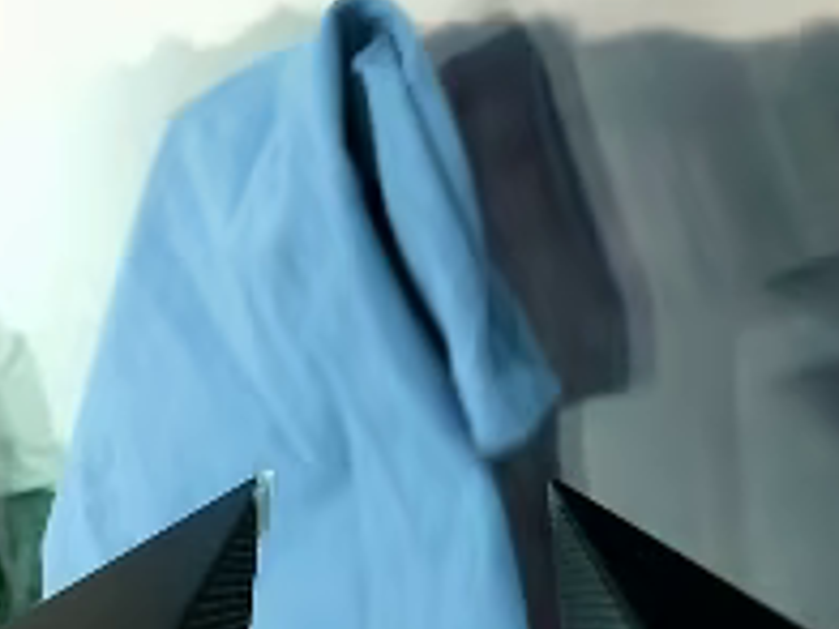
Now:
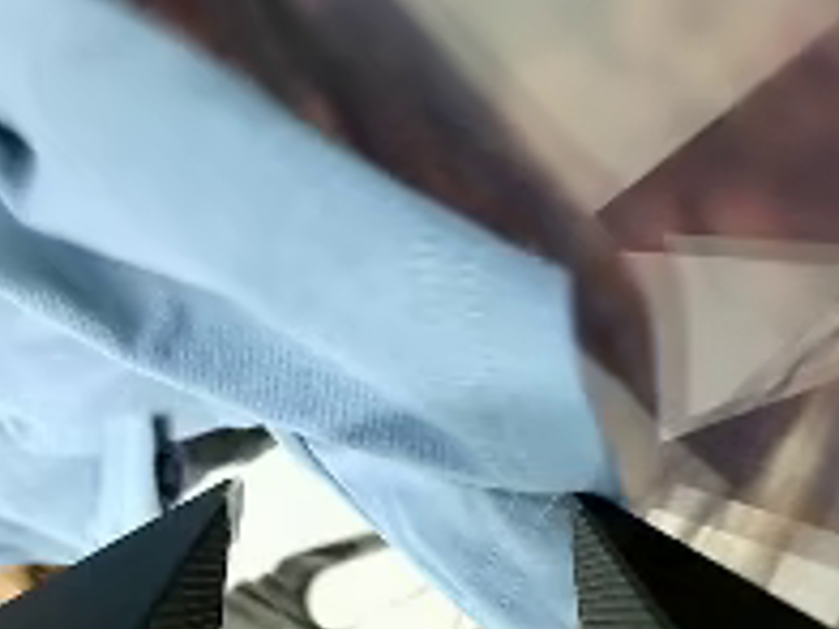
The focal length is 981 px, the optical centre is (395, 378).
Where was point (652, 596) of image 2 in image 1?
on the gripper
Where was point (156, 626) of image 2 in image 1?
on the gripper
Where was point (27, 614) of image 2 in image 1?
on the gripper
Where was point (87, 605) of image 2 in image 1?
on the gripper
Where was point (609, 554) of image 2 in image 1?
on the gripper
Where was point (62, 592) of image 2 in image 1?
on the gripper
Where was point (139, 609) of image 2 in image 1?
on the gripper
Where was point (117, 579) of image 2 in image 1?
on the gripper
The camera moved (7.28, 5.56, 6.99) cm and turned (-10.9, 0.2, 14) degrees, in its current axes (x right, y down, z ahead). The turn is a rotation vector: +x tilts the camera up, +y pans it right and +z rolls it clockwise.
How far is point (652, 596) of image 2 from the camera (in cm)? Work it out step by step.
Same point in image 1: it moves with the camera, so can't triangulate
Depth by eye ≈ 15.1 cm
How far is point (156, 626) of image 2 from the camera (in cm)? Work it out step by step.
Same point in image 1: it moves with the camera, so can't triangulate
Depth by eye ≈ 14.7 cm
